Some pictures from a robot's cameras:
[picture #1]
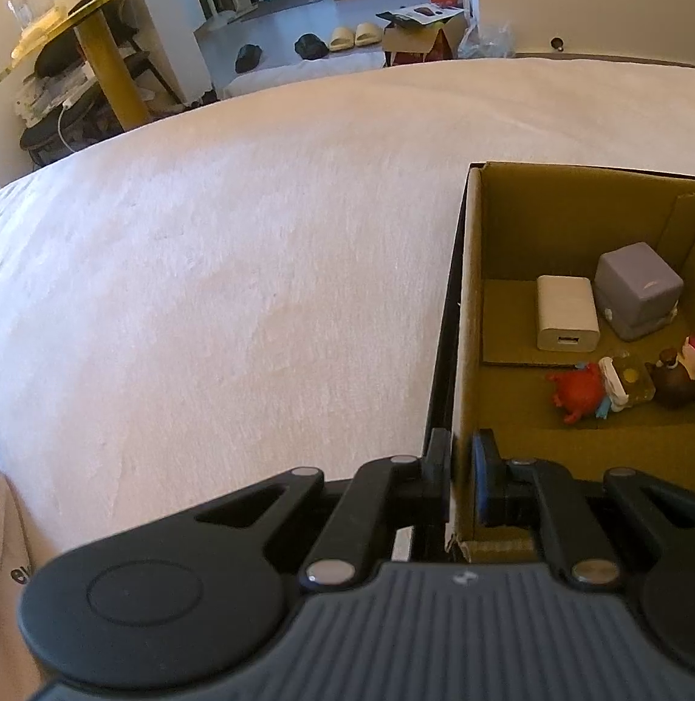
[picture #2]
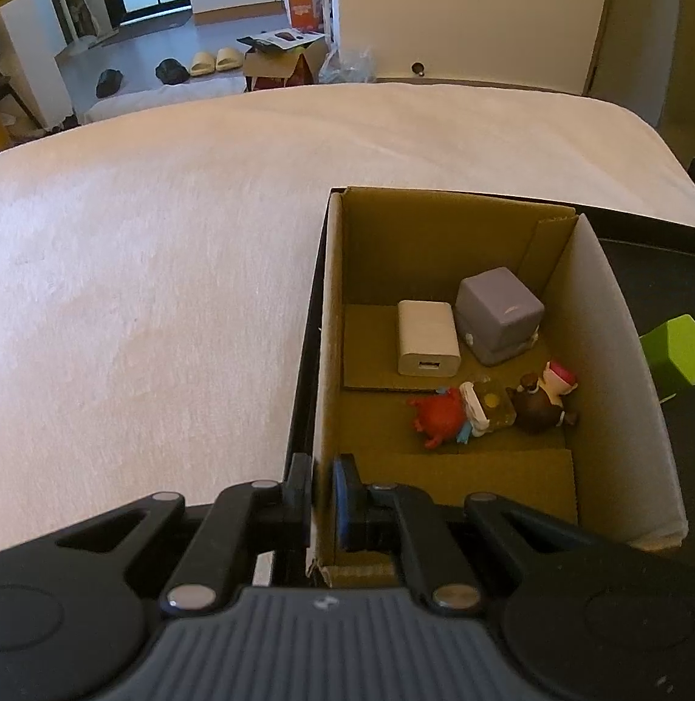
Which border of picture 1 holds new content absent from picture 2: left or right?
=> left
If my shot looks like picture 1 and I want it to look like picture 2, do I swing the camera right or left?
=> right
